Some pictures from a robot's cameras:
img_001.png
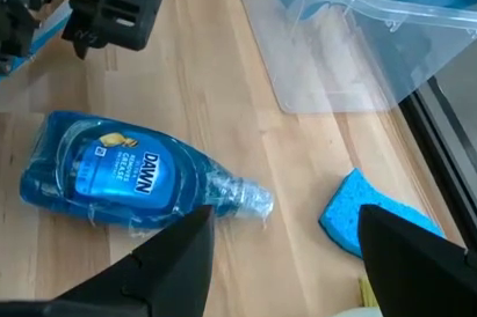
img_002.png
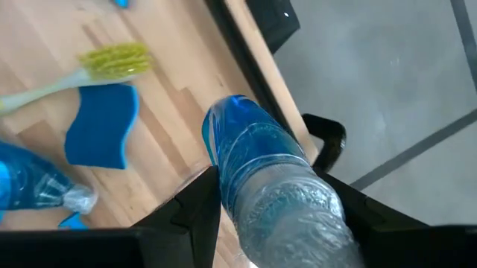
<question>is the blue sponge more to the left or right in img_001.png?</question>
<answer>right</answer>
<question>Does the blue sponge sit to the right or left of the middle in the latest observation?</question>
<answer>left</answer>
